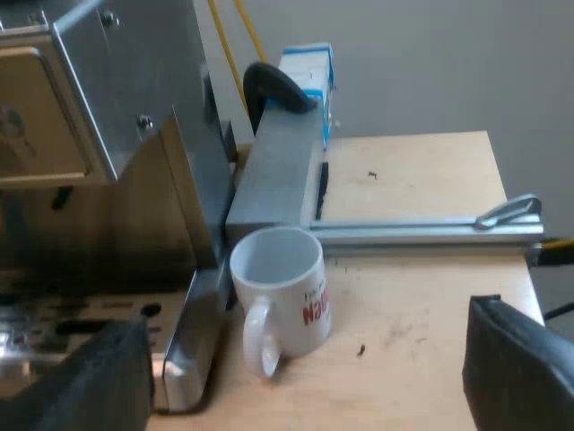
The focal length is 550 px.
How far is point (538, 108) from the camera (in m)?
1.138
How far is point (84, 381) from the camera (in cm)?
8.0
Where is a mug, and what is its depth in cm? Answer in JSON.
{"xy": [285, 287], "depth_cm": 44.0}
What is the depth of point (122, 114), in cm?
35.5
